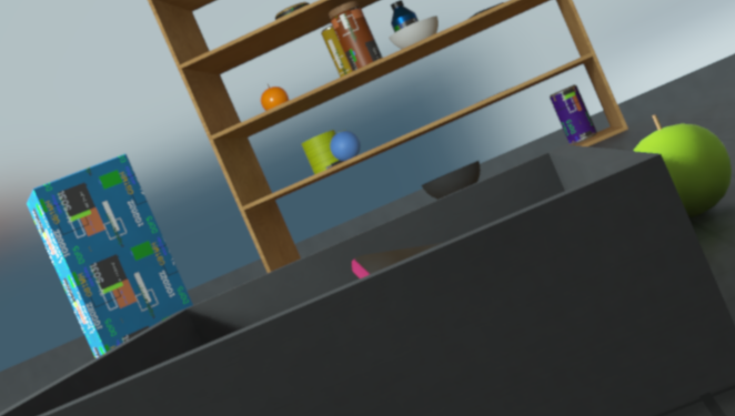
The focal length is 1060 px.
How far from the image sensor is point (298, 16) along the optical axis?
7.433 ft

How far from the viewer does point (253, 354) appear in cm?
34.8

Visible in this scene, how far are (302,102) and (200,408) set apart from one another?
2.01 metres

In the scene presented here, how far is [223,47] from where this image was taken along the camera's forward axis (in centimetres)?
226.6

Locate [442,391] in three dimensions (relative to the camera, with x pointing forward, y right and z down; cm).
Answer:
(34.2, 2.4, 5.9)

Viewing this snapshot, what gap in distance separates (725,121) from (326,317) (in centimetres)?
108.2

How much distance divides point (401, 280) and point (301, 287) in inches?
15.90

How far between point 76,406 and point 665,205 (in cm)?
20.3

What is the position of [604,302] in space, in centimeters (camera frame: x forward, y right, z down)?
(33.5, 7.5, 3.0)

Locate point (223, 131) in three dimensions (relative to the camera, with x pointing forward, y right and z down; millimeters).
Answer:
(2281, -307, -164)

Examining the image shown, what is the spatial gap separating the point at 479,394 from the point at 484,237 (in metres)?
0.05

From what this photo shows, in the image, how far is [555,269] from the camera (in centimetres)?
33.6

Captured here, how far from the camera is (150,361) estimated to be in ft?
2.13

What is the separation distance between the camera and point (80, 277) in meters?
0.75

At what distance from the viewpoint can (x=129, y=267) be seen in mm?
766

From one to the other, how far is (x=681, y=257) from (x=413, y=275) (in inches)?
3.30

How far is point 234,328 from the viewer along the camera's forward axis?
29.42 inches

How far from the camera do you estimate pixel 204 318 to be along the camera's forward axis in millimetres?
749
